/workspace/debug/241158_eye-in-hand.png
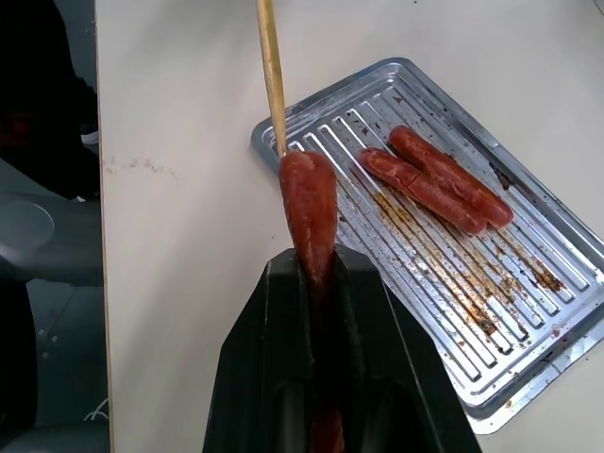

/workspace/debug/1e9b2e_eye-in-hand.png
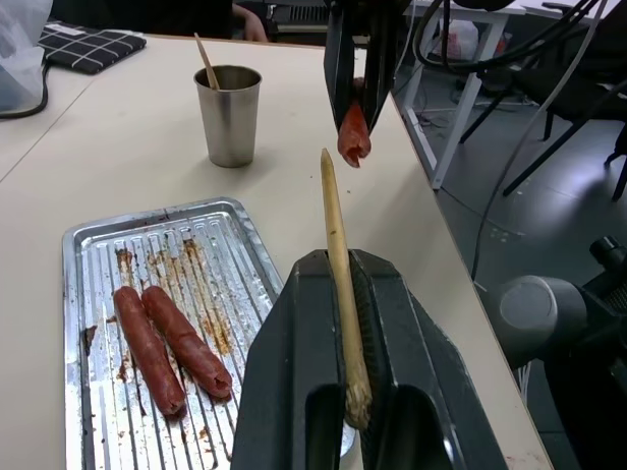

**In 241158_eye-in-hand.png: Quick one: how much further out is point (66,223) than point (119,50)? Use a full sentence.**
The offset in depth of point (66,223) relative to point (119,50) is 10.7 cm.

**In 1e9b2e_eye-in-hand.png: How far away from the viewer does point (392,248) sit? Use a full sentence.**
The z-distance from the camera to point (392,248) is 34.0 cm.

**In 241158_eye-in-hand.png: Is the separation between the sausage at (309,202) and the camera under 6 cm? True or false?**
false

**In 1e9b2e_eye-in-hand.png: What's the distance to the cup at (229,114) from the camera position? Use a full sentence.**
The camera is separated from the cup at (229,114) by 37.3 cm.

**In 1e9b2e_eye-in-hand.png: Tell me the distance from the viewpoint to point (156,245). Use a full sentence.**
The depth of point (156,245) is 30.8 cm.

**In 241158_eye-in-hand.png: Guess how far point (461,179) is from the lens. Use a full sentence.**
From the lens, point (461,179) is about 23.1 cm away.

